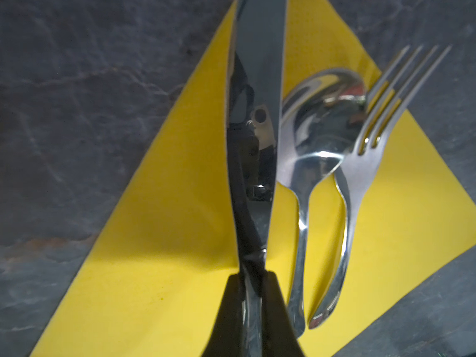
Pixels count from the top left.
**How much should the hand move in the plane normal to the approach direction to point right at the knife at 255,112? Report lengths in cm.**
Right: 0.4 cm, then up: 7.1 cm.

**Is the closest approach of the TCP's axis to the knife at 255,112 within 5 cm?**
No.

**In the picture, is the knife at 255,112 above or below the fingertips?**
Above.

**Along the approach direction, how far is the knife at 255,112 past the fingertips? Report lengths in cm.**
0.8 cm.

